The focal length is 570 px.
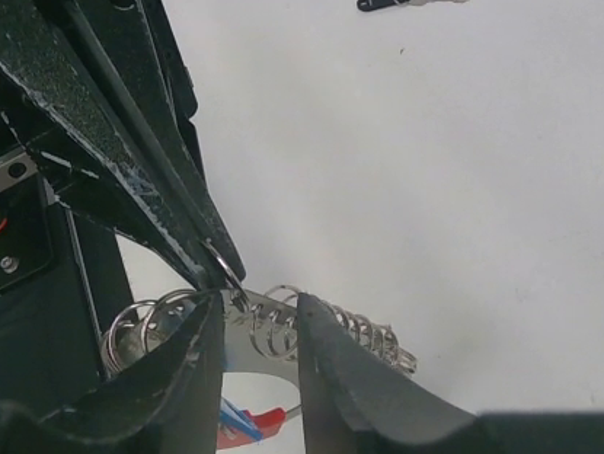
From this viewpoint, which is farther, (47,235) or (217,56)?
(217,56)

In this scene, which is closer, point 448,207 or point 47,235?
point 448,207

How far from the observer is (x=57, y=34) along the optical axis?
13.5 centimetres

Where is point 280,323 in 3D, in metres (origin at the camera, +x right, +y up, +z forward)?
(-0.006, -0.028, 0.164)

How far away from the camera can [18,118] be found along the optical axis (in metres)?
0.169

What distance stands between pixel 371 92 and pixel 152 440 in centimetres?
42.0

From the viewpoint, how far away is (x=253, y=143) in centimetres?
45.4

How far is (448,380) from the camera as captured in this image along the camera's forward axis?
0.327 meters

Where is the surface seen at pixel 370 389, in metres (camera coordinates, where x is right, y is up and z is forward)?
(0.010, -0.025, 0.087)

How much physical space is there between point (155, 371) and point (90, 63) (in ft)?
0.282

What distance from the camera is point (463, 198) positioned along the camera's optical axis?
0.386 metres

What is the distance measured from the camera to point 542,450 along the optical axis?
0.033m

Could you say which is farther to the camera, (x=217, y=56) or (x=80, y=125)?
(x=217, y=56)

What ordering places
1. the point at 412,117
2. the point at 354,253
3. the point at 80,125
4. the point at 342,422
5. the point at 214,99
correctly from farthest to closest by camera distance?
the point at 214,99 → the point at 412,117 → the point at 354,253 → the point at 80,125 → the point at 342,422

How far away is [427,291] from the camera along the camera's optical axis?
0.358m

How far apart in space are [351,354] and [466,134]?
0.339 m

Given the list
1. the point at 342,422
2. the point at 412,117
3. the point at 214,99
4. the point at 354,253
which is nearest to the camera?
the point at 342,422

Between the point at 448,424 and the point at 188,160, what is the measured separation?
9.9cm

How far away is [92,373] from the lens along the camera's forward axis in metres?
0.375

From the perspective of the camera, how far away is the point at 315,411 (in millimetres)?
106

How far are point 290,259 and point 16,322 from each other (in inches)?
8.30

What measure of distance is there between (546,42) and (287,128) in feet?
0.672

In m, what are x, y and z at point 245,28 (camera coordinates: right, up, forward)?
(-0.053, 0.185, 0.531)
